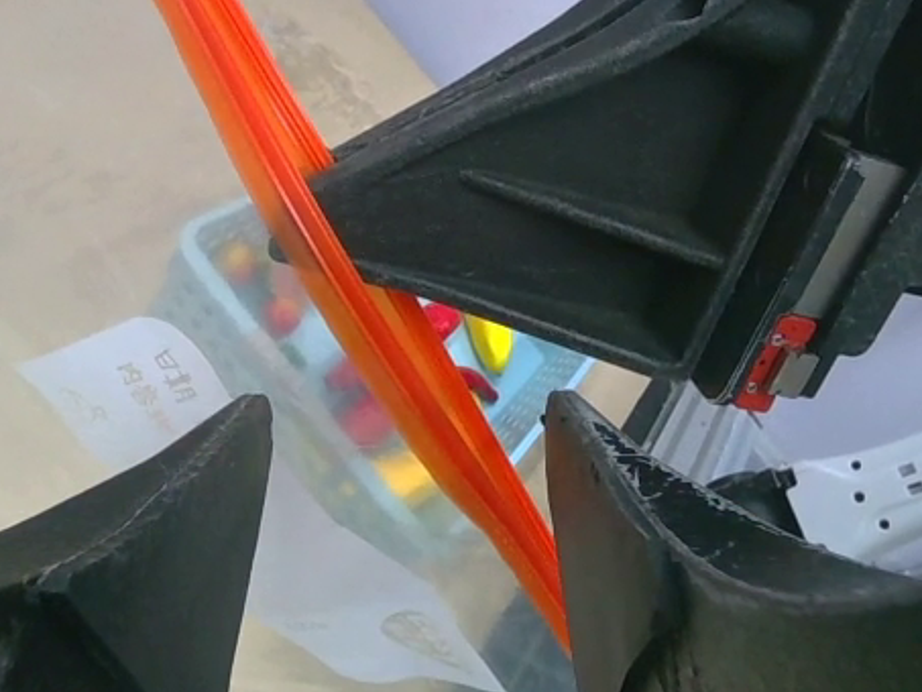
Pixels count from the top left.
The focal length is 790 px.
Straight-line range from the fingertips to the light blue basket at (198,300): 28 cm.
